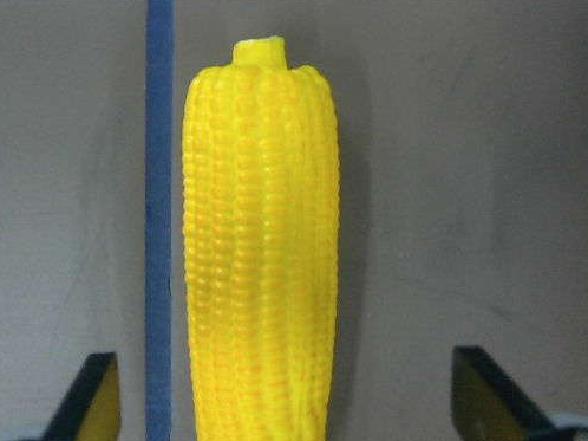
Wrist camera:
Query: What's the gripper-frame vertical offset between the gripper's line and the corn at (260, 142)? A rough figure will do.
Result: Up by 64 mm
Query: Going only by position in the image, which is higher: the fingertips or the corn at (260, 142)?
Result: The corn at (260, 142)
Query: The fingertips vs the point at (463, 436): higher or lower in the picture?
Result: Higher
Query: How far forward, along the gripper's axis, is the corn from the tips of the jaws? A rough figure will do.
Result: 8 mm
